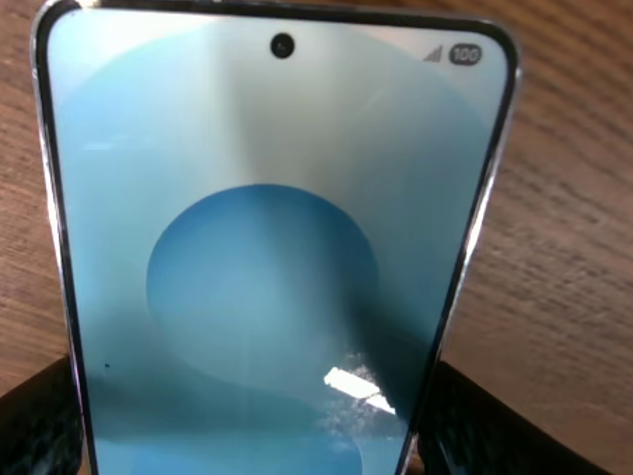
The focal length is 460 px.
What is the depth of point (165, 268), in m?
0.075
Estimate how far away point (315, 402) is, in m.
0.087
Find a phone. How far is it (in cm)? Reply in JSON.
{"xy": [273, 133], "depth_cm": 6.7}
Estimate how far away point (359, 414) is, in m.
0.088
